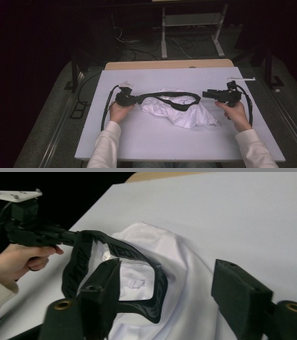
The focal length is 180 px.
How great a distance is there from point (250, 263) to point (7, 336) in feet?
1.463

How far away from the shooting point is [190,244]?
9.49 inches

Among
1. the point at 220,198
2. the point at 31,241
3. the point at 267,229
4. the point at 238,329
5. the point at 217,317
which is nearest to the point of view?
the point at 238,329

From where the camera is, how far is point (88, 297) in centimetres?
6.4

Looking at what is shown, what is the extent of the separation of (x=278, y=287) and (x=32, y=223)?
1.276ft

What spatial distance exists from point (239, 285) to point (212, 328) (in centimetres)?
10.3

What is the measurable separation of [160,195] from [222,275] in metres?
0.324

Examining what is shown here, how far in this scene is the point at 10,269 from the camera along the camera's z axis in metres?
0.344

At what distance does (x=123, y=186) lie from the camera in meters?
0.565

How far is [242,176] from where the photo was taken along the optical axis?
27.7 centimetres

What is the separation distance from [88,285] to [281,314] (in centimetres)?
7.1

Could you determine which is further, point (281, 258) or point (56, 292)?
point (56, 292)

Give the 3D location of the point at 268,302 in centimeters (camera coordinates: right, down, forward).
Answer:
(4.6, 1.8, 6.7)

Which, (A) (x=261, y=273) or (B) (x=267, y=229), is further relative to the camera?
(B) (x=267, y=229)

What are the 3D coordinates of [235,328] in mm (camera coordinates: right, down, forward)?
(39, 33, 79)

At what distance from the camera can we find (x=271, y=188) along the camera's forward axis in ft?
0.753

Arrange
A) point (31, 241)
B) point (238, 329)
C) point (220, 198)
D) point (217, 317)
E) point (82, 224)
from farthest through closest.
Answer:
point (82, 224), point (31, 241), point (220, 198), point (217, 317), point (238, 329)

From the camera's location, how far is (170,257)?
0.216 metres

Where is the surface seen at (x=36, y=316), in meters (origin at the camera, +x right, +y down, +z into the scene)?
(-0.217, 0.116, 0.342)

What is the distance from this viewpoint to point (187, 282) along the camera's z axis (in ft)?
0.623

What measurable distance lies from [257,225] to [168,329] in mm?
155

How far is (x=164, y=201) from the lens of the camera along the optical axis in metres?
0.360

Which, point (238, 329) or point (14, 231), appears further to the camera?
point (14, 231)
